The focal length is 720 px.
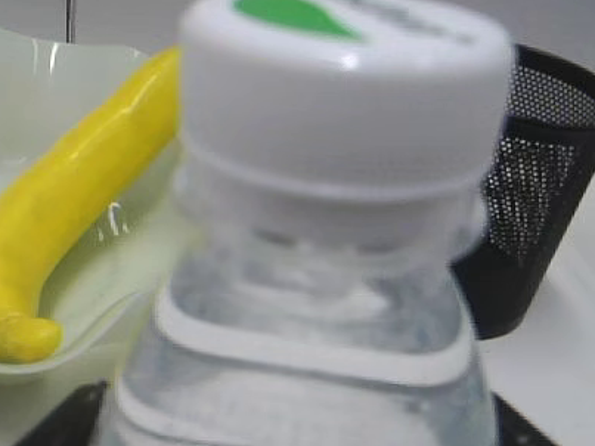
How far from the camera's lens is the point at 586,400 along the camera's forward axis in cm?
28.4

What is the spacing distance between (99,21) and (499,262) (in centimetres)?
25.9

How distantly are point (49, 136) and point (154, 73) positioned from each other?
0.07 meters

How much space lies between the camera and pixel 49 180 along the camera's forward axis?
0.891 feet

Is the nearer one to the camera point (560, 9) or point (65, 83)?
point (65, 83)

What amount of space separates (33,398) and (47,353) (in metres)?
0.05

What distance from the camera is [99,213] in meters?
0.29

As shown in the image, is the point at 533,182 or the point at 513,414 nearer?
the point at 513,414

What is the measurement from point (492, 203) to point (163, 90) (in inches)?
5.59

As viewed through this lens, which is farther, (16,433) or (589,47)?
(589,47)

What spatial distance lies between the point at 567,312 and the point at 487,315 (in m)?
0.06

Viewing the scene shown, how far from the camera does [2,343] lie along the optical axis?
20.1 centimetres

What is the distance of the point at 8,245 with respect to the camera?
24.4cm

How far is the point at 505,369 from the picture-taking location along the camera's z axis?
0.29 m

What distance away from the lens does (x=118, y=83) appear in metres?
0.33

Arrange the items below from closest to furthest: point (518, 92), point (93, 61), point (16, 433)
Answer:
point (16, 433), point (518, 92), point (93, 61)

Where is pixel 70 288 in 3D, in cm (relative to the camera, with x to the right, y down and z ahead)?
(-8.8, 2.6, 27.8)

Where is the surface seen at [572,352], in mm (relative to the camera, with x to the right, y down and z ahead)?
(114, 54, 307)

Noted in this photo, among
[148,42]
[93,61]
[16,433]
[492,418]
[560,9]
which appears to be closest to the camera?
[492,418]

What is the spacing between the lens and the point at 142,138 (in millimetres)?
300

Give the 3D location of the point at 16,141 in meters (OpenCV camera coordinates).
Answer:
(-0.131, -0.038, 0.337)

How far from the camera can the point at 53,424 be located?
0.327 ft

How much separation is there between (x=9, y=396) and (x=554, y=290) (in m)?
0.24
